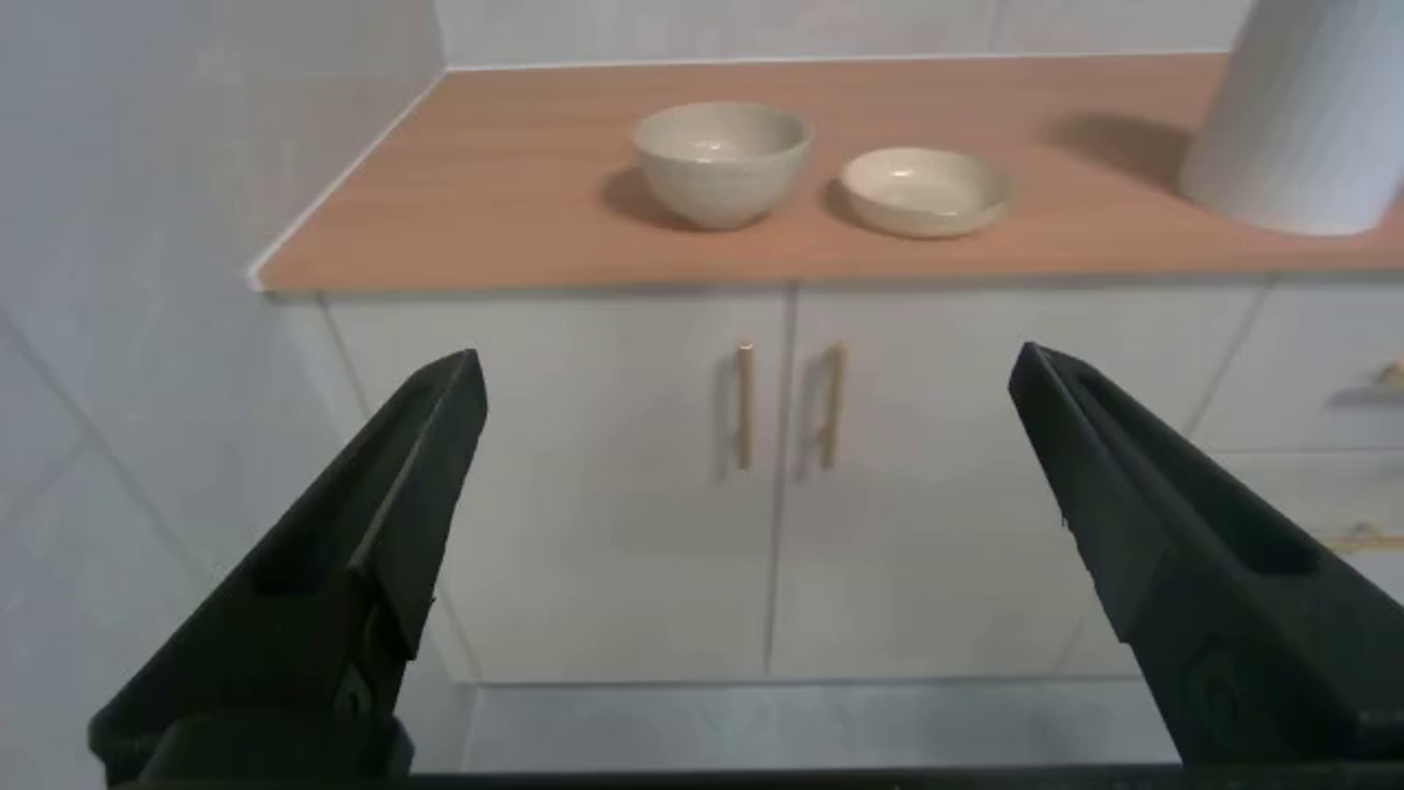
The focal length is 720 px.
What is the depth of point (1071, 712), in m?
1.02
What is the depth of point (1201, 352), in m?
0.60
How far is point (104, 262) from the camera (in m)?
0.40
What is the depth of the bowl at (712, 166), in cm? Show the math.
True size: about 11.9 cm
Endpoints: (641, 166), (799, 166)
Size in the image = 799 - 641 = 158 px
Distance = focal length * true size / size in the image = 720 * 11.9 / 158 = 54.2 cm
